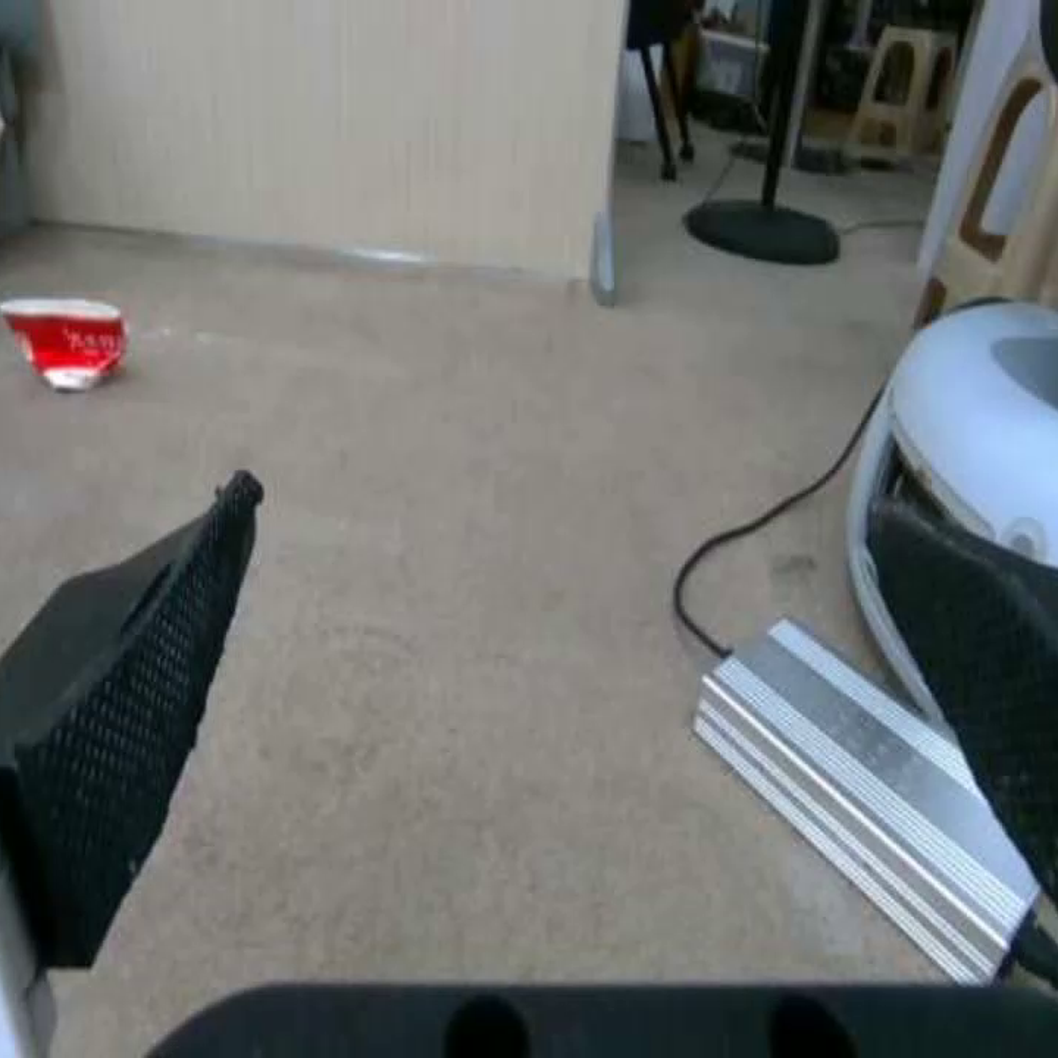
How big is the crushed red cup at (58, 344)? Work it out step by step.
Physical size ~ 13.2 cm
Endpoints: (21, 344), (125, 344)
Size in the image = 125 - 21 = 104 px
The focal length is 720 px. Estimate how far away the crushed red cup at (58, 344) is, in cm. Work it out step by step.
Distance = focal length * physical size / size in the image = 720 * 13.2 / 104 = 91.4 cm
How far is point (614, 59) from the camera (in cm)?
134.8
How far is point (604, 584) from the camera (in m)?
0.720
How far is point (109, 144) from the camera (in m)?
1.441
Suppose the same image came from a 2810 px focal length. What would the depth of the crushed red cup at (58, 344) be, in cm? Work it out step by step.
Distance = focal length * physical size / size in the image = 2810 * 13.2 / 104 = 356.7 cm
